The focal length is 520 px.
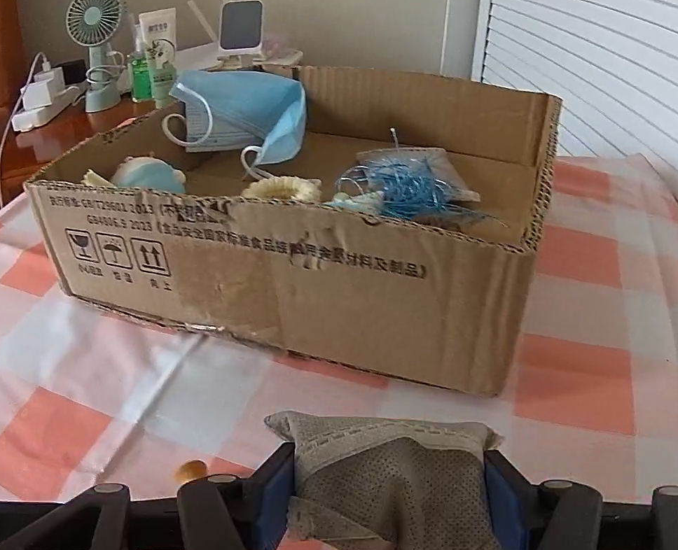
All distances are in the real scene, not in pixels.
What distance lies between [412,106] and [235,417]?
29.0 cm

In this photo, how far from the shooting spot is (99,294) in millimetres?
271

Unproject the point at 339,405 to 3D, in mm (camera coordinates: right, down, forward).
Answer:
(0, 56, 220)

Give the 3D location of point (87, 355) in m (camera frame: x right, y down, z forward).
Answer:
(-0.134, 0.039, 0.251)

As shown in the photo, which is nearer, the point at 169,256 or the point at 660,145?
the point at 169,256

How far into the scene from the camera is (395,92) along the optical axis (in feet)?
1.32

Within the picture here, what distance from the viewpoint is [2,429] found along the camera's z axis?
0.692 ft

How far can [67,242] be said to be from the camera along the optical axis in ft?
0.83

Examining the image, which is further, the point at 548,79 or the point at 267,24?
the point at 267,24

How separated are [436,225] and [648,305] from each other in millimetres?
134

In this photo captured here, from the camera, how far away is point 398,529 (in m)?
0.12

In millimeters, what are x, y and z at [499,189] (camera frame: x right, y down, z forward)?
(111, -62, 354)

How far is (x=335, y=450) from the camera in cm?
12.3

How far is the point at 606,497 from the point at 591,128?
1.679ft

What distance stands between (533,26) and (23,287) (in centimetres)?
74.1

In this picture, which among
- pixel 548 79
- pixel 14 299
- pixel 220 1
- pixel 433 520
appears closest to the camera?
pixel 433 520

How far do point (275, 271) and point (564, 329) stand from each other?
0.15 meters

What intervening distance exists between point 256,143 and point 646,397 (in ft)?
1.06

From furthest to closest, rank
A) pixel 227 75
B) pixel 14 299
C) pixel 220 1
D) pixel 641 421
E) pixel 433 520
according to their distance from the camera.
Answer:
pixel 220 1 > pixel 227 75 > pixel 14 299 > pixel 641 421 > pixel 433 520

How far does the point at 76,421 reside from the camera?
216 millimetres

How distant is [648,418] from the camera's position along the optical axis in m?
0.20

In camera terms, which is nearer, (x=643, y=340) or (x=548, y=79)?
(x=643, y=340)

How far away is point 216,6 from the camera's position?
0.90 meters
